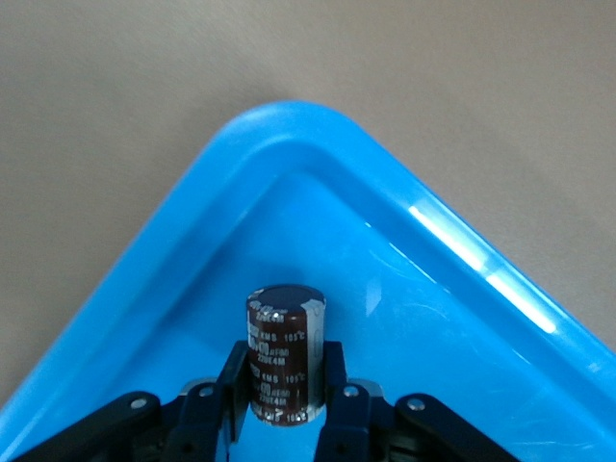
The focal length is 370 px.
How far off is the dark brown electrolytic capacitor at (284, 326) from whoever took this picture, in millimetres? 130 mm
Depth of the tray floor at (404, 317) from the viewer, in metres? 0.166 m
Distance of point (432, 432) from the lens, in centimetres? 9.7 cm
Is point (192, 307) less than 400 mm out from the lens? yes
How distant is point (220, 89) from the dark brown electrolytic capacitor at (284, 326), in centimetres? 10.0 cm
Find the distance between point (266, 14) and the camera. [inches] 5.9 in
